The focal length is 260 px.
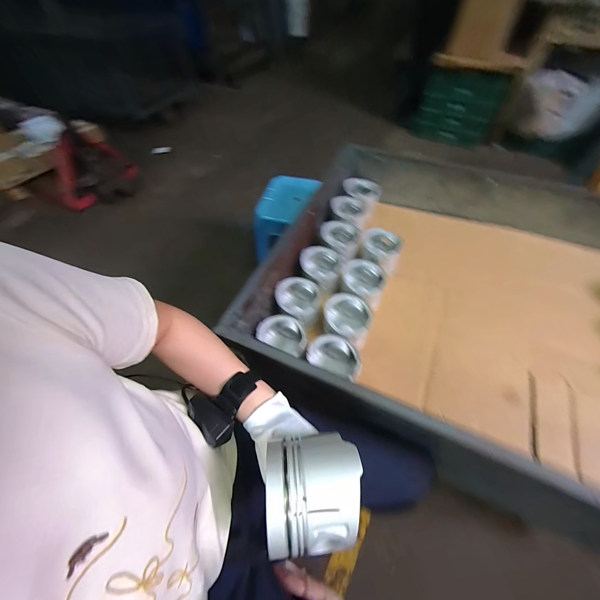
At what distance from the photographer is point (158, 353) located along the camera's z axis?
37.1cm

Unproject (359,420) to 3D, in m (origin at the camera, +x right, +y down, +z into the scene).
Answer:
(0.125, 0.252, 0.543)

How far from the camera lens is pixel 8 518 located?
133mm

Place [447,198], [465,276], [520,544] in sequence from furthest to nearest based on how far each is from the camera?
[520,544], [447,198], [465,276]

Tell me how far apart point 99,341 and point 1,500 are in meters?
0.101

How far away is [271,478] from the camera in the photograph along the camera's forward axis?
26.4cm

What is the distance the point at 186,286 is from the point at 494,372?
1.317 m

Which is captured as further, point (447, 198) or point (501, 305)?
point (447, 198)

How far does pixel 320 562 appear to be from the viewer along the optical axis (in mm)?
805

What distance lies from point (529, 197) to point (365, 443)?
0.798 metres

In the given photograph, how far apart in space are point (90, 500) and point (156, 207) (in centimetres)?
194.5

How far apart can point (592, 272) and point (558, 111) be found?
166.6 centimetres

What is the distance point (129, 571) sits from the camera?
171 mm

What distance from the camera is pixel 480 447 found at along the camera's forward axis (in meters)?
0.358

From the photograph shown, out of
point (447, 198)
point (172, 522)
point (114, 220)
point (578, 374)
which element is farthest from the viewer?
point (114, 220)

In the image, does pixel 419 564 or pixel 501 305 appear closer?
pixel 501 305

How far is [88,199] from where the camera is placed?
67.15 inches

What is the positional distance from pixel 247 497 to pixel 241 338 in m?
0.259

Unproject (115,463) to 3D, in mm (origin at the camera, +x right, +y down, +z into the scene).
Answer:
(-126, 111, 176)

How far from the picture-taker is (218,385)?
1.180 ft

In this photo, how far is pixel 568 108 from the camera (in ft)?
5.242

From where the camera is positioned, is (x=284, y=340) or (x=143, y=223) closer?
(x=284, y=340)

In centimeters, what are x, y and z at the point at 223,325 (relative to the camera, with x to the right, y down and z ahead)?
(-14.0, 4.7, 47.3)
